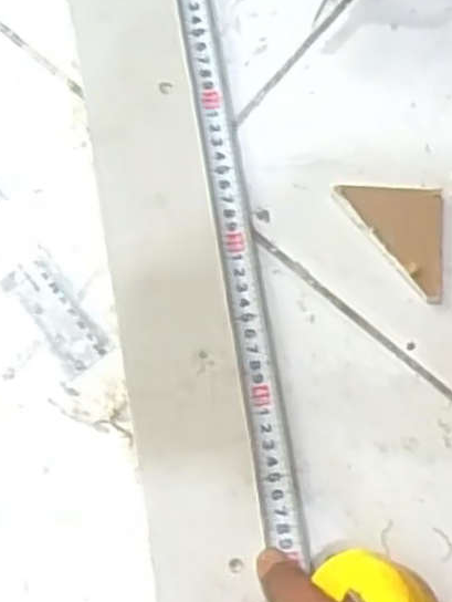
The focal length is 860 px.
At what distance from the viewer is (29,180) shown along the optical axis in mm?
559

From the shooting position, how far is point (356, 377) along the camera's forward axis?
21.16 inches

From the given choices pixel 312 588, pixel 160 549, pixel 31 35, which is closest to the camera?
pixel 312 588

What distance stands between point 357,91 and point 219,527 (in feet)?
0.97

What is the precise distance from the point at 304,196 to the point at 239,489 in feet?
0.62

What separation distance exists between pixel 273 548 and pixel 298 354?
4.58 inches

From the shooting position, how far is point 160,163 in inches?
21.89

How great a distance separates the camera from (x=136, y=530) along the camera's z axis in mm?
524

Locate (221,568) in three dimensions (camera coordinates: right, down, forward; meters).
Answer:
(-0.002, 0.156, 0.509)

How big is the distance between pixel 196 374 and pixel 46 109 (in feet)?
0.67

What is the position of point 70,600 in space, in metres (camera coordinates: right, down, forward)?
(-0.091, 0.175, 0.515)

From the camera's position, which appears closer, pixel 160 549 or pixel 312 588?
pixel 312 588

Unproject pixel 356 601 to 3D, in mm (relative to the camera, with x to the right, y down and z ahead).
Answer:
(67, 155, 448)

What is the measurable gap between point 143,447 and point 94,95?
23.5 cm

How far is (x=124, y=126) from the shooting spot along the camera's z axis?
565 millimetres

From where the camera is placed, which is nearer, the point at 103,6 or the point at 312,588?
the point at 312,588

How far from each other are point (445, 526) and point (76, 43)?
394 millimetres

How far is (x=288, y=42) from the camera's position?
57.8 cm

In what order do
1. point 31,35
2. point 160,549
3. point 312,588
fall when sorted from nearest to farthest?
point 312,588 → point 160,549 → point 31,35

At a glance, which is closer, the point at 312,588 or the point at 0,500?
the point at 312,588

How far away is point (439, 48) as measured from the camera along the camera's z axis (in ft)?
1.89

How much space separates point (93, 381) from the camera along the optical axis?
539 mm

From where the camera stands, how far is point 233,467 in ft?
1.71
